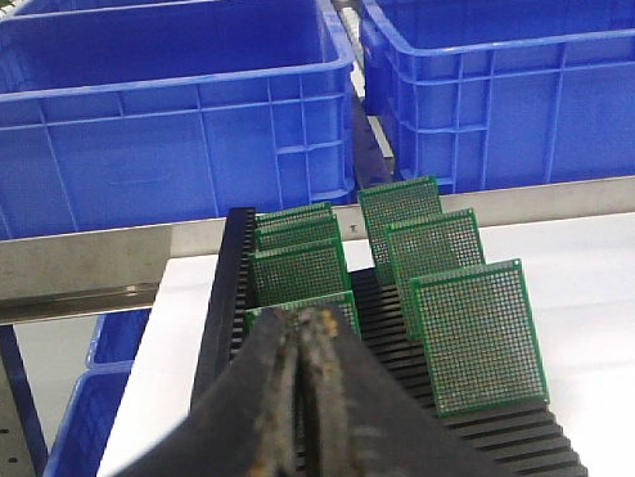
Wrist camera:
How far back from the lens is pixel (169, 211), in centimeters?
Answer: 62.1 cm
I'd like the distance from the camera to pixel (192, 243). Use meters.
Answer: 0.629 m
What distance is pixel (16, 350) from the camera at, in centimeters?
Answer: 84.7 cm
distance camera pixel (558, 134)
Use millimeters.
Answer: 611 mm
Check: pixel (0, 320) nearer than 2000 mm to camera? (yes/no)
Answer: Yes
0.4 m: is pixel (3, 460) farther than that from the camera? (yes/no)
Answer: Yes
